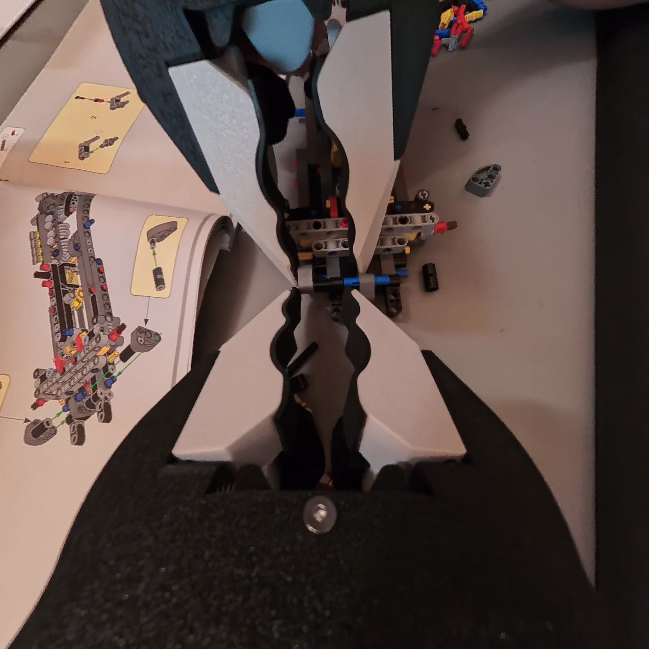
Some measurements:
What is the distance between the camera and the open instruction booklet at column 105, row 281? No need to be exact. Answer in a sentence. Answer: It's about 148 millimetres away.
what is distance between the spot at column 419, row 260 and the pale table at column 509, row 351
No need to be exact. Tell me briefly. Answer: 75 millimetres or so.
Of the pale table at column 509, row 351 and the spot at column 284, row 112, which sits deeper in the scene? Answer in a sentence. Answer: That would be the pale table at column 509, row 351.
